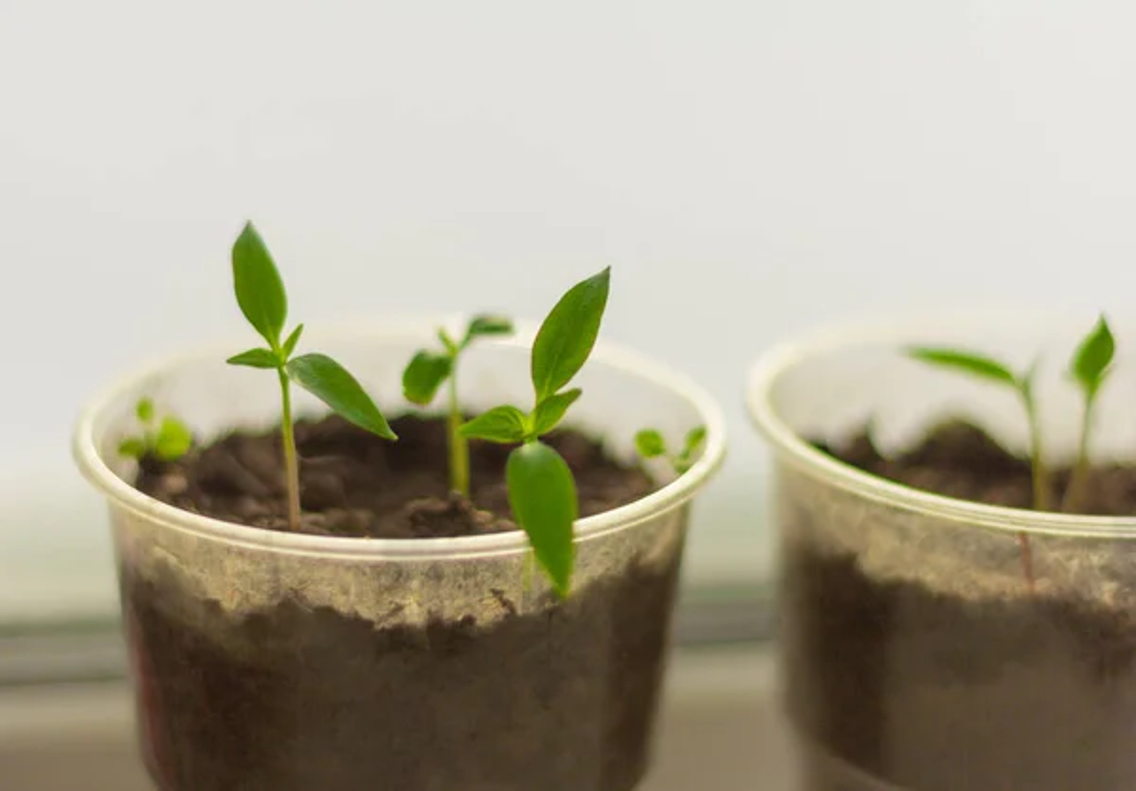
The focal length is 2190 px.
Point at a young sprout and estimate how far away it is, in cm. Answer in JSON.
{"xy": [551, 404], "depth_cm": 30.5}
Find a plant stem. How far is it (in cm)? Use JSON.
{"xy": [1038, 483], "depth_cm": 35.2}
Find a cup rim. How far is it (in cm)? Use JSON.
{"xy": [402, 547], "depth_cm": 29.6}
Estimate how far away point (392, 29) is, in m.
0.38
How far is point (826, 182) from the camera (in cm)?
40.7
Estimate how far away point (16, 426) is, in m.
0.40
